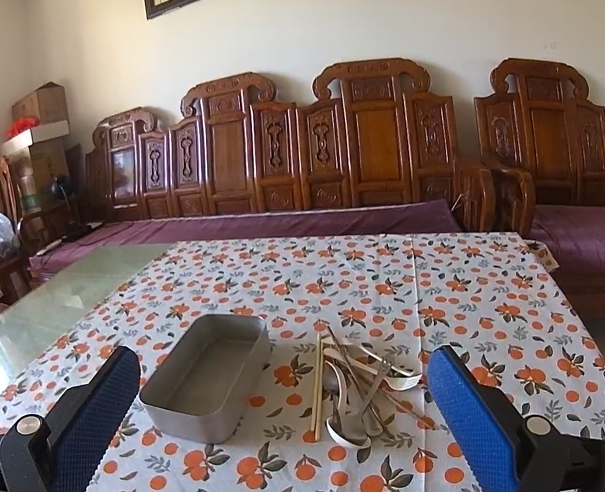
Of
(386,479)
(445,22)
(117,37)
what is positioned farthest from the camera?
(117,37)

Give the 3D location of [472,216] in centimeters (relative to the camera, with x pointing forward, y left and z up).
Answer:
(107.2, -56.3, 9.8)

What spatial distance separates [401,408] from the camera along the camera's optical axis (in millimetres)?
393

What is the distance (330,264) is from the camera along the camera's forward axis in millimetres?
788

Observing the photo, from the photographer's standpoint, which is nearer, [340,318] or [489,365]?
[489,365]

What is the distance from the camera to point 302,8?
4.574 feet

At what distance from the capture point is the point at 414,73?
4.439 ft

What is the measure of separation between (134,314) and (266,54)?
4.508 ft

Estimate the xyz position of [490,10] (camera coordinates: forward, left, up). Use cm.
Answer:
(117.4, -86.9, 106.8)

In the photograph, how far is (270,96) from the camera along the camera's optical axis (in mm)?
1559

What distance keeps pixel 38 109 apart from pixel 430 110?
7.459 ft

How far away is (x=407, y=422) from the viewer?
371 millimetres

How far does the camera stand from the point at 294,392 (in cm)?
44.5

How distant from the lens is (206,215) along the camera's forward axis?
175.1 cm

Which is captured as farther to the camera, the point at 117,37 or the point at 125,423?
the point at 117,37

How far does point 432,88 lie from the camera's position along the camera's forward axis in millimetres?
1398

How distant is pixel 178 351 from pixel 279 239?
1.740 feet

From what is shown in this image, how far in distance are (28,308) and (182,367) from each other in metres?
0.625

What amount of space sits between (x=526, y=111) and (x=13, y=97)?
313.4 centimetres

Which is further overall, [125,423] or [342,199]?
[342,199]

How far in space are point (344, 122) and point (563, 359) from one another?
4.338 ft

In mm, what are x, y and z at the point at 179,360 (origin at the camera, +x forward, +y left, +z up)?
(484, 182, -171)

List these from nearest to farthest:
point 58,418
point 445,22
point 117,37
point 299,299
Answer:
point 58,418 → point 299,299 → point 445,22 → point 117,37
